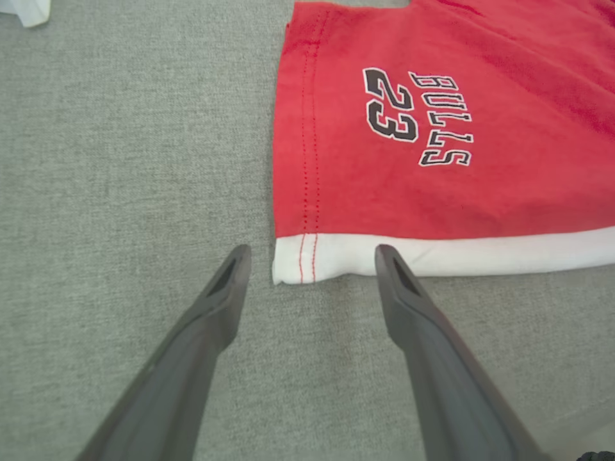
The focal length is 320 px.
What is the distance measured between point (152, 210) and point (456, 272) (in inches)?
5.13

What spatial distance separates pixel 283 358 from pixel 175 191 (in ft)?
0.26

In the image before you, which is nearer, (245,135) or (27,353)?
(27,353)

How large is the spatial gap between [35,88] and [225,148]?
87mm

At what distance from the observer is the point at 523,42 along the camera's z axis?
0.625 feet

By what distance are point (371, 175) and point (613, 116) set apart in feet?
0.53

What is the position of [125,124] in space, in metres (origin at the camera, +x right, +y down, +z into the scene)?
(-0.078, -0.045, 0.131)

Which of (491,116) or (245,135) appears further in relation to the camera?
(491,116)

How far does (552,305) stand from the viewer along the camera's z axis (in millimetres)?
151

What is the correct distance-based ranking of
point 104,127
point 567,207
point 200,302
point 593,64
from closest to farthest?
point 200,302, point 104,127, point 567,207, point 593,64

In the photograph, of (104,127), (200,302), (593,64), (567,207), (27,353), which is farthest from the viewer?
(593,64)

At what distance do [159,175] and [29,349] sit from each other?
0.248 feet

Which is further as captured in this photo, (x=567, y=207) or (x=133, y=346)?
(x=567, y=207)

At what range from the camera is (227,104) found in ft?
0.47

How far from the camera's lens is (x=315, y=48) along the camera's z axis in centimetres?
15.0

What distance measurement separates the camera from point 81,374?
10.6cm

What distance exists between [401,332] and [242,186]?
0.282ft

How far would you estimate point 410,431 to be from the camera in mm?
125

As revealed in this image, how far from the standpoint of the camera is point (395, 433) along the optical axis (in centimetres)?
12.4

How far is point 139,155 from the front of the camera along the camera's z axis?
12.8cm

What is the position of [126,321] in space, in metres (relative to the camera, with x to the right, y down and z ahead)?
(-0.065, 0.033, 0.112)

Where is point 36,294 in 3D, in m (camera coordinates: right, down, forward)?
(-0.096, 0.023, 0.109)

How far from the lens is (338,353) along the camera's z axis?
0.12 metres
